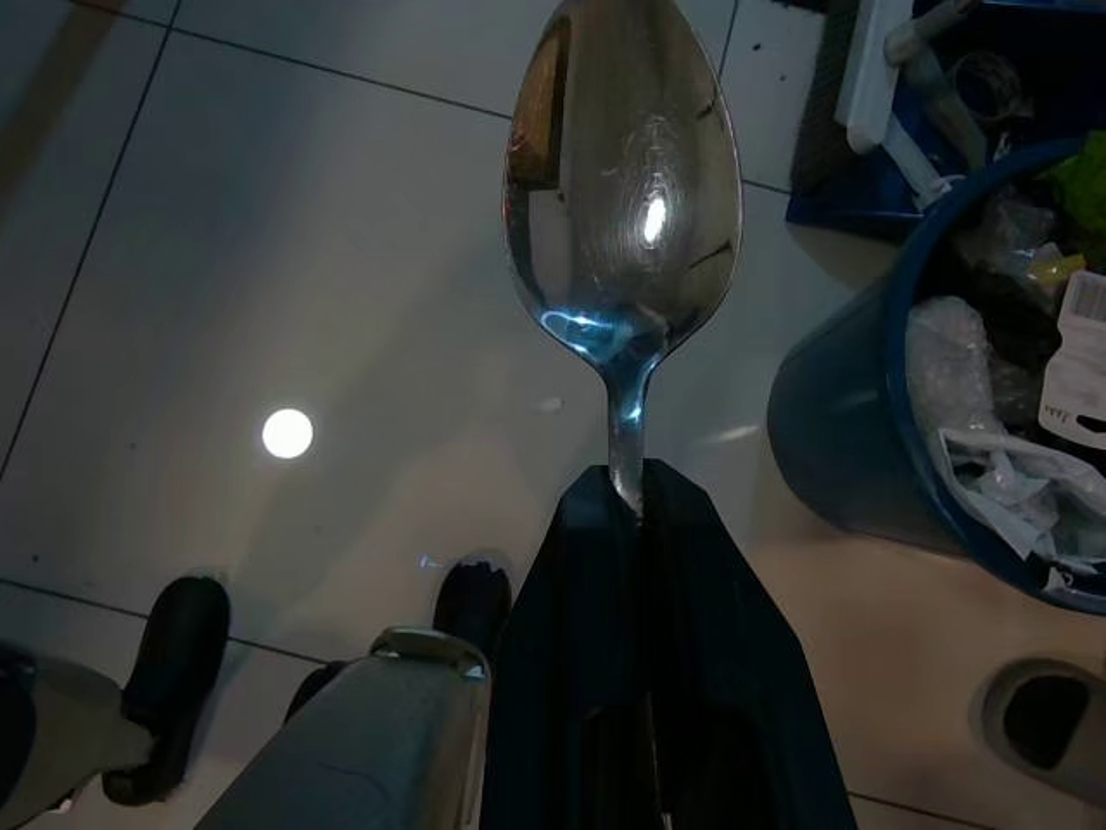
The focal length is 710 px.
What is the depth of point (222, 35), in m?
0.728
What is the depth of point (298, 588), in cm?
65.6
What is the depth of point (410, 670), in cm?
28.8
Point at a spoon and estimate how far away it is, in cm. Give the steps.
Pixel: (621, 192)
Edges: (508, 256), (737, 256)
Size in pixels = 737 - 508 = 229 px
Actual size: about 3.9 cm
Depth = focal length * actual size / size in pixels = 710 * 3.9 / 229 = 12.1 cm
